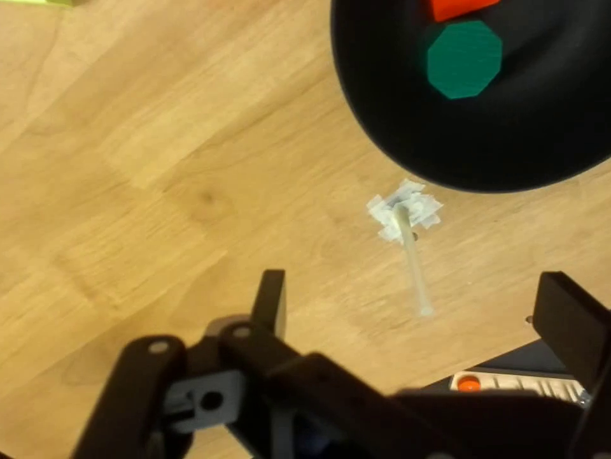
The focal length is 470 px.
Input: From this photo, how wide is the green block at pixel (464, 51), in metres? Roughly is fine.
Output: Around 0.04 m
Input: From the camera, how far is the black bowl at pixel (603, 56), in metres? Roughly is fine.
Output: Around 0.25 m
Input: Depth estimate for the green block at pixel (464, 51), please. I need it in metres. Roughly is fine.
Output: Around 0.24 m
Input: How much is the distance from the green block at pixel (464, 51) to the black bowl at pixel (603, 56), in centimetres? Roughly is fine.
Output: Around 8 cm
